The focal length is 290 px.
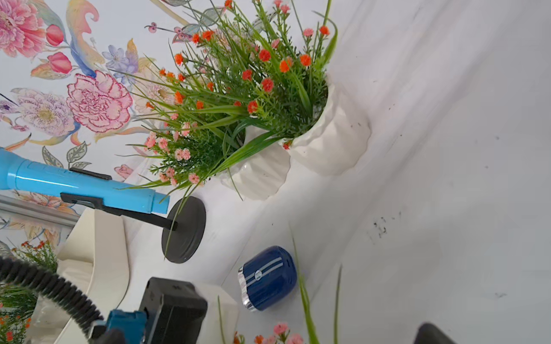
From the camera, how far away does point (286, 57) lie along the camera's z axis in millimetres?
241

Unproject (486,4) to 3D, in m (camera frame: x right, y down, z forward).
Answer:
(0.207, -0.152, 0.296)

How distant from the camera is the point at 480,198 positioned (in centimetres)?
23.9

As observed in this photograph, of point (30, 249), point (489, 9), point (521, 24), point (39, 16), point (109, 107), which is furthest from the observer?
point (30, 249)

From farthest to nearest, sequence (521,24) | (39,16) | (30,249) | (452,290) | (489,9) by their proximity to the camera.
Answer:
(30,249) > (39,16) > (489,9) > (521,24) > (452,290)

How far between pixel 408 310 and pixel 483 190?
11.1 cm

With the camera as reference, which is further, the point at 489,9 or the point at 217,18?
the point at 217,18

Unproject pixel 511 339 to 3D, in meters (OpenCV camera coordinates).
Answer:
(0.162, 0.108, 0.197)

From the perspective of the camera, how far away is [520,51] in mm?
261

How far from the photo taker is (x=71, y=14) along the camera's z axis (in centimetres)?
50.0

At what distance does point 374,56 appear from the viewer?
1.195ft

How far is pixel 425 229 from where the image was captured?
10.08 inches

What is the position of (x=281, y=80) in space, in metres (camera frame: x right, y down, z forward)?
(0.005, -0.071, 0.246)

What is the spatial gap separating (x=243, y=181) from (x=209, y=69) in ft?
0.464

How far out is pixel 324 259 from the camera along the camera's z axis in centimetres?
30.9

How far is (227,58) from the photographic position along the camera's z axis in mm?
246

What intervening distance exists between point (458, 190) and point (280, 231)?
0.639ft

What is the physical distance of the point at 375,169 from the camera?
30.9 cm

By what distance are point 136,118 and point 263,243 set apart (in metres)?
0.481

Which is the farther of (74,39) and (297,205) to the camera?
(74,39)

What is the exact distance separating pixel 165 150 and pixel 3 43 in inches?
18.43

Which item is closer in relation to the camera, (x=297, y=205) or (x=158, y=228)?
(x=297, y=205)

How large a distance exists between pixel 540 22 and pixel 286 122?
0.229 metres
